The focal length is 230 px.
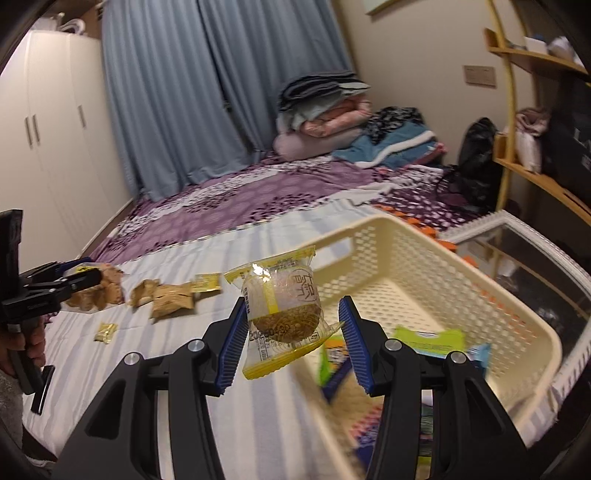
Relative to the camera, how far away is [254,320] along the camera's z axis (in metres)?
0.11

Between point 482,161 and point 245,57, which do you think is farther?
point 245,57

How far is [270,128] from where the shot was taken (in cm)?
152.3

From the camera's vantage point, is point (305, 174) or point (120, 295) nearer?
point (120, 295)

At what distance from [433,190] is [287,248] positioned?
0.64 m

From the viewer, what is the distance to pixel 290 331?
0.11m

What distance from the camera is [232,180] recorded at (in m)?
1.36

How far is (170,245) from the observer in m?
0.81

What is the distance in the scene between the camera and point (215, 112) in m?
1.29

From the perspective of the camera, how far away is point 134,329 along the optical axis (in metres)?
0.35

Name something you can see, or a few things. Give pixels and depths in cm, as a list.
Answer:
- yellow-edged wrapper (282, 310): 11.0 cm

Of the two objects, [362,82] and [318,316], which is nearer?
[318,316]

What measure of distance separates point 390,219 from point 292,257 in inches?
7.82

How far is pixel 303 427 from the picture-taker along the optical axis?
177 millimetres

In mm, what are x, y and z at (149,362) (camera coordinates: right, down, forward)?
(-56, 46, 65)

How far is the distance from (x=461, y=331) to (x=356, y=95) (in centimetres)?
137.1

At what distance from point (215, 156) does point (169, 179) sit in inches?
14.84

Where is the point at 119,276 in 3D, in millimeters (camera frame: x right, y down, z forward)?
(-188, 36, 188)
